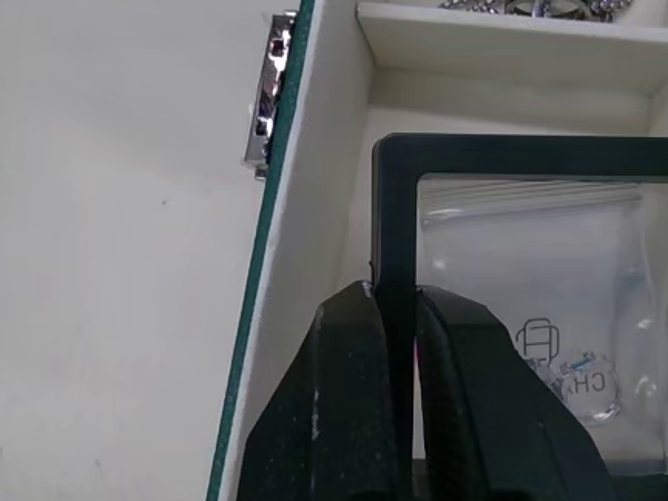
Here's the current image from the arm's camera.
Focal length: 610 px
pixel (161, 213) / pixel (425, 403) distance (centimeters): 13.1
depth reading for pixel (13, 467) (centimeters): 19.7
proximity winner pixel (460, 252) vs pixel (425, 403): pixel (425, 403)
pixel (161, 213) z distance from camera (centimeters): 19.2
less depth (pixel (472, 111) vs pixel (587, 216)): pixel (587, 216)
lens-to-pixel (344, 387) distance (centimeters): 6.8
